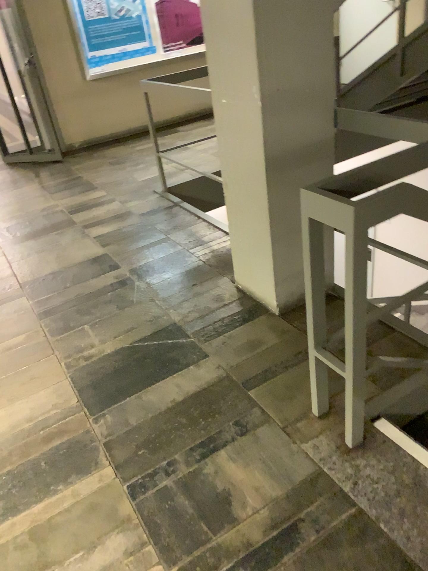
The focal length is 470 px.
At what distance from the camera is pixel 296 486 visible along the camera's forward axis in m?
1.53

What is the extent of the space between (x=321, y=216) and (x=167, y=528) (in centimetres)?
105

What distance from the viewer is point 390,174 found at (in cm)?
144

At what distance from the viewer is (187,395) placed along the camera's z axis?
6.42 feet

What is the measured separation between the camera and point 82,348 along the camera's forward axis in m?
2.33

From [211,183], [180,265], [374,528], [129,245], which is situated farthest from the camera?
[211,183]

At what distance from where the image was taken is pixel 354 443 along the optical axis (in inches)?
63.9

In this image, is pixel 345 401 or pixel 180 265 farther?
pixel 180 265

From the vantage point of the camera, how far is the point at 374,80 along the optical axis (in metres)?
4.52

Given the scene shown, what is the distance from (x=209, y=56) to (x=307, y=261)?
3.54 ft

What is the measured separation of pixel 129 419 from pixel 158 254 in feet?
4.61

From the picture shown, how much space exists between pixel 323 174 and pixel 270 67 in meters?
0.55

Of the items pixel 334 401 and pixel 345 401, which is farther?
pixel 334 401

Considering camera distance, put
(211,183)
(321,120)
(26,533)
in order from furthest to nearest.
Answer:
1. (211,183)
2. (321,120)
3. (26,533)

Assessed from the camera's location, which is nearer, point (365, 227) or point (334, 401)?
point (365, 227)

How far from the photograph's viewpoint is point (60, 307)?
2.68 meters

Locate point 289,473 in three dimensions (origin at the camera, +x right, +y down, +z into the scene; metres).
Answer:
(0.26, 0.64, 1.58)

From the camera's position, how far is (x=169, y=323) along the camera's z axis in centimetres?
241

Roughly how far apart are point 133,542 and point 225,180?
1614 mm

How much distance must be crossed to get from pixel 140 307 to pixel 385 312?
125 centimetres

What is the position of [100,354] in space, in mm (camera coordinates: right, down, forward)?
(-540, 361, 2268)

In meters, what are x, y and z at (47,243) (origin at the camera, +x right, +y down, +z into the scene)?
(-1.22, -0.27, 3.49)

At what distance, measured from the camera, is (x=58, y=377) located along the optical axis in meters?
2.17
